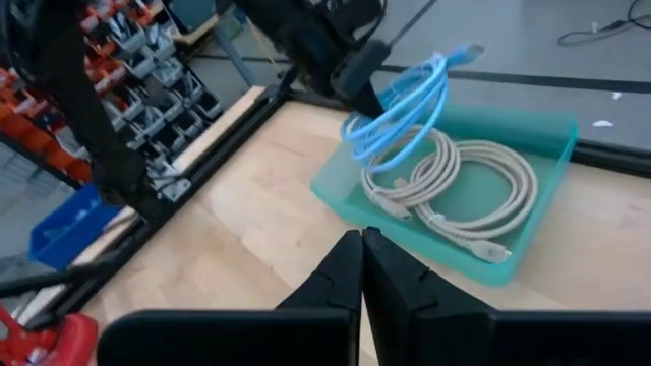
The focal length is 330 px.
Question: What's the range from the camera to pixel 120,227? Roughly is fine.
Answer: 712 mm

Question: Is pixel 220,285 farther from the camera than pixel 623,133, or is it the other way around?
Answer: pixel 623,133

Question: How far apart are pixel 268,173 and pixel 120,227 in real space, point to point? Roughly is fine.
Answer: 375 mm

